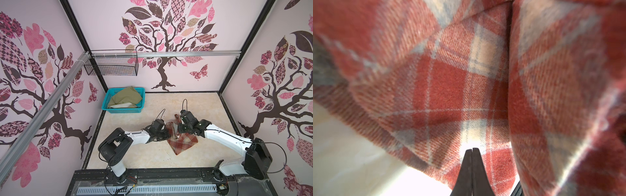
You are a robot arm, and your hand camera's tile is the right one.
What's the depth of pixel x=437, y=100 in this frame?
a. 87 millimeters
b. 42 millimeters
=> a. 87 millimeters
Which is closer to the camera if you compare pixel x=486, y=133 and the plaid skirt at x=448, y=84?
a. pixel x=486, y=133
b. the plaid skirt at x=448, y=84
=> b. the plaid skirt at x=448, y=84
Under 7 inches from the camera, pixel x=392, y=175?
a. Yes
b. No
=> a. Yes
